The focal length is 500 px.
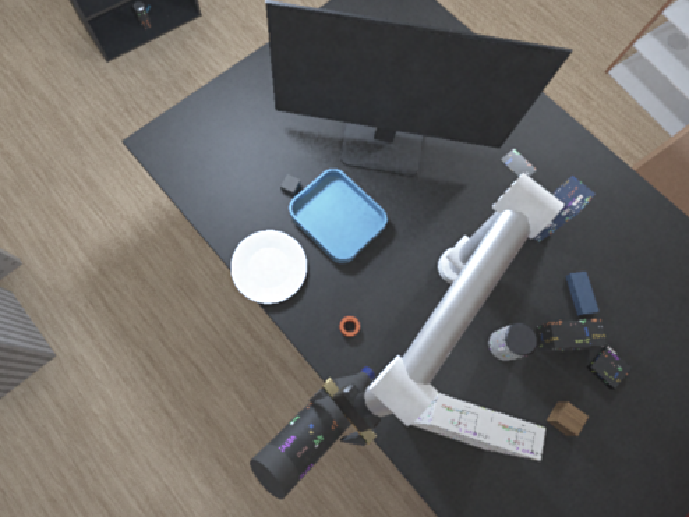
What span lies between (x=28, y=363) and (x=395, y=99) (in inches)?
66.40

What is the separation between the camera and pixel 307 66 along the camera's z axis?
3.664 ft

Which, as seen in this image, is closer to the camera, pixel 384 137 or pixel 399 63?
pixel 399 63

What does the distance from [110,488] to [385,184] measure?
1.556 metres

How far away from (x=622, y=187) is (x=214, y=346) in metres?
1.561

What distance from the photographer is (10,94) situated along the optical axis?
2322 millimetres

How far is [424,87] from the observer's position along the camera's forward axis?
1.130 metres

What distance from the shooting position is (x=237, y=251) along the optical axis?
125.5 centimetres

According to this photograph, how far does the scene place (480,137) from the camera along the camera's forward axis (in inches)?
50.68

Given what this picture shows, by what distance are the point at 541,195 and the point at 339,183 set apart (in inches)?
26.63

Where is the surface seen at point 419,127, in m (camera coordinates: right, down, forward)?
(0.191, -0.338, 1.285)

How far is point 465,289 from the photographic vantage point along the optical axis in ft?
2.487

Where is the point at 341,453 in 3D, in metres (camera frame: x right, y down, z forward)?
(-0.015, 0.763, 1.981)

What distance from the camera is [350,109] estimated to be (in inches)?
49.31

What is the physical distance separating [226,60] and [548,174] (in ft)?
5.746

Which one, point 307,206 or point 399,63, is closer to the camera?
point 399,63

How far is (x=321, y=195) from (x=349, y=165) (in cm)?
11.9

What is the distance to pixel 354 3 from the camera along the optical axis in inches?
60.51

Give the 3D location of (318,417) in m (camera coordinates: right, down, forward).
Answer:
(-0.049, 0.299, 0.949)

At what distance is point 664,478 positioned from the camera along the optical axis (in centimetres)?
120.1
